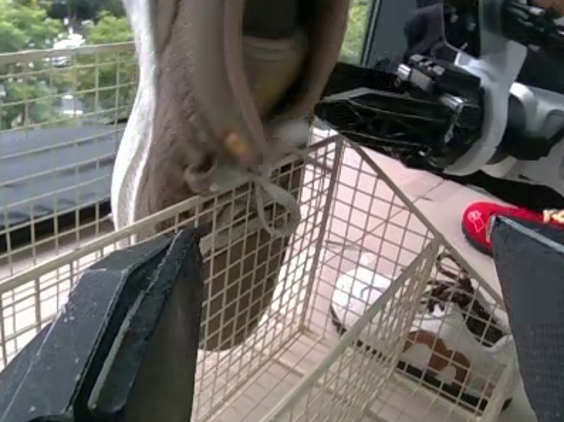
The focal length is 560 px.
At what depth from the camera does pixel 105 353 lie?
6.4 cm

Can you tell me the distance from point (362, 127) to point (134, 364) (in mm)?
232

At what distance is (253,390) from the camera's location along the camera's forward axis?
382 mm

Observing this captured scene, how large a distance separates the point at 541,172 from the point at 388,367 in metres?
0.163

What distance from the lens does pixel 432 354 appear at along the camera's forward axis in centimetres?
40.6

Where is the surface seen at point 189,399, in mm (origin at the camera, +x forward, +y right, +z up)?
(85, -14, -29)

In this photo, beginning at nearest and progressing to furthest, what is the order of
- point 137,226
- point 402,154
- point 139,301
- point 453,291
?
point 139,301 → point 137,226 → point 402,154 → point 453,291

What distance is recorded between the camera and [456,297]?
41.5cm

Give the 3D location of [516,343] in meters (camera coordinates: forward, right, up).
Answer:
(0.094, 0.040, -0.022)

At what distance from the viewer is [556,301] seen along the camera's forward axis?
3.08 inches

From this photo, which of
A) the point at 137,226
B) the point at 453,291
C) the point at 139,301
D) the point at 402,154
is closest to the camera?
the point at 139,301

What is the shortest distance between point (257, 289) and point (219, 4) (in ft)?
0.517

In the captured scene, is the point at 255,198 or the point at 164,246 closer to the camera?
the point at 164,246

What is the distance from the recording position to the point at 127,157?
0.799 feet

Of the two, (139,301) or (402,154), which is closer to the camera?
(139,301)

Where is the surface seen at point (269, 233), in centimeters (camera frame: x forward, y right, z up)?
(27.7, -0.6, -1.1)

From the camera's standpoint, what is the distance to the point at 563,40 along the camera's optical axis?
28.2 cm

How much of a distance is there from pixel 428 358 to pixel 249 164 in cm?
24.8

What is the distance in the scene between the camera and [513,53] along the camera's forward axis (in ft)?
0.990

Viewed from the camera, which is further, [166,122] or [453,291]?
[453,291]

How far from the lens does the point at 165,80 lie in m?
0.214

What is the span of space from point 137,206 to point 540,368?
0.192 m

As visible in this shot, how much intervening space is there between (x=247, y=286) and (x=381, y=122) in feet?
0.353
